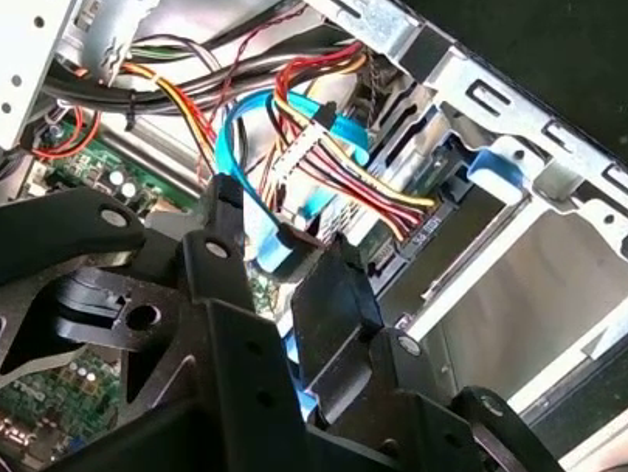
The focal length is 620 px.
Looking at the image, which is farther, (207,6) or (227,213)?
(207,6)

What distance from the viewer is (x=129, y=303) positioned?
0.103m

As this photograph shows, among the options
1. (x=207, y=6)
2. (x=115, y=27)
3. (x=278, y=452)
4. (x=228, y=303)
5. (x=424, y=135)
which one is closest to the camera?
(x=278, y=452)

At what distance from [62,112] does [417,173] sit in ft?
0.697

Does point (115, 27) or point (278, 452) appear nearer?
point (278, 452)

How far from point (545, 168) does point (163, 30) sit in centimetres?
21.9

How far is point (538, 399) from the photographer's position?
0.219 metres

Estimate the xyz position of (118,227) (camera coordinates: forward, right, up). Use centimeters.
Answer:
(10.4, -3.4, 0.2)

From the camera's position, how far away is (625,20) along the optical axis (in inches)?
6.45

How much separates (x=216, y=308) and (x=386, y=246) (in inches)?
5.25

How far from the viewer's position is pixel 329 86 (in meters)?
0.335

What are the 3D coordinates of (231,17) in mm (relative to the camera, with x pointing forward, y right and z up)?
(331, -44, 115)

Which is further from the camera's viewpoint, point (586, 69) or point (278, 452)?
point (586, 69)

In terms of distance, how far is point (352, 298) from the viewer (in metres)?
0.138

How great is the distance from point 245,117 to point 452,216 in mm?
169

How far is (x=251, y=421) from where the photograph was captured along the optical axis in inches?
2.92

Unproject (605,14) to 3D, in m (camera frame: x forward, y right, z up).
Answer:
(0.163, 0.071, 0.054)

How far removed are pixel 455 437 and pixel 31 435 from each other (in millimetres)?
427

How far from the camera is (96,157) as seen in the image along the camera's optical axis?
35.1cm

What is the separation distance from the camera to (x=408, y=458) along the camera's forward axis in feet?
0.301

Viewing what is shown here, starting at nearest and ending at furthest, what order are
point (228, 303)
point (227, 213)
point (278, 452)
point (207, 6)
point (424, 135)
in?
point (278, 452), point (228, 303), point (227, 213), point (424, 135), point (207, 6)

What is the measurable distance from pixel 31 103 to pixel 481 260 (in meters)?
0.157

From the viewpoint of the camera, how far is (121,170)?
35.1 cm
